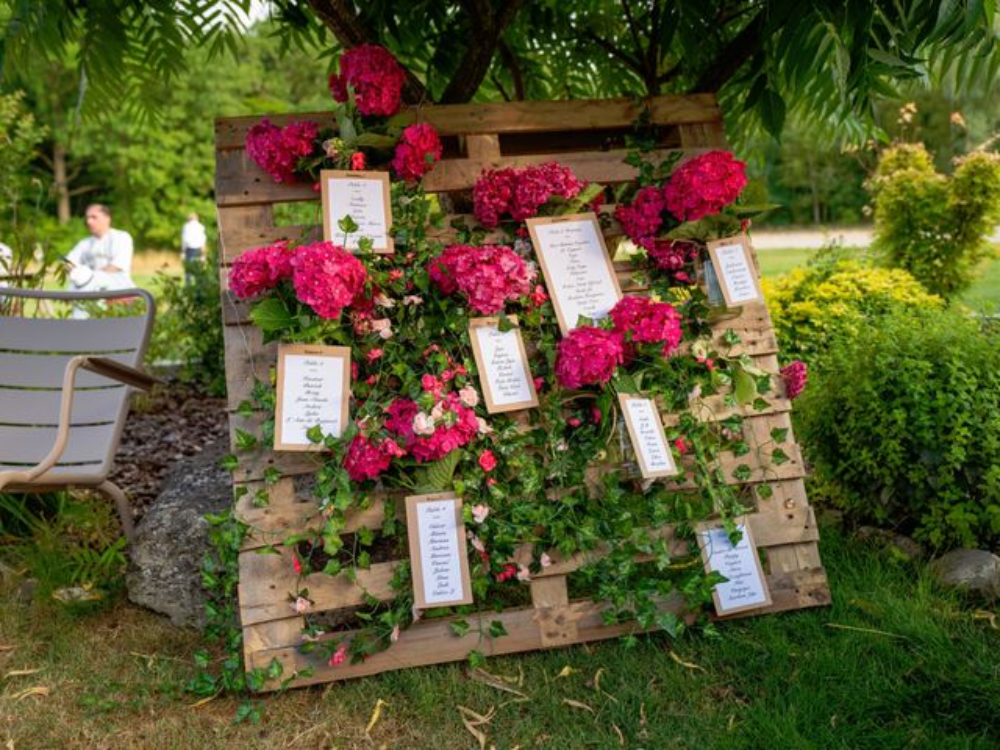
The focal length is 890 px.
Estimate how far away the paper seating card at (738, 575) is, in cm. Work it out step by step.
Edge pixels: (720, 526), (741, 612)
Real size ≈ 24.5 cm
Size in pixels = √((741 - 720)² + (612 - 526)²) = 89 px
Depth = focal length × real size / size in pixels = 890 × 24.5 / 89 = 245.0 cm
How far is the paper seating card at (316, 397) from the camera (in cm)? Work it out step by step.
Edge pixels: (311, 344), (311, 451)
Real size ≈ 26.4 cm
Size in pixels = 451 - 344 = 107 px
Depth = focal length × real size / size in pixels = 890 × 26.4 / 107 = 219.6 cm
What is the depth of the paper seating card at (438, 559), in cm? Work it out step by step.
Edge pixels: (432, 494), (443, 607)
Real size ≈ 28.5 cm
Size in pixels = √((443 - 432)² + (607 - 494)²) = 114 px
Depth = focal length × real size / size in pixels = 890 × 28.5 / 114 = 222.5 cm
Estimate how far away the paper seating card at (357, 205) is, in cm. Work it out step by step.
Edge pixels: (356, 171), (356, 250)
Real size ≈ 21.1 cm
Size in pixels = 250 - 171 = 79 px
Depth = focal length × real size / size in pixels = 890 × 21.1 / 79 = 237.7 cm
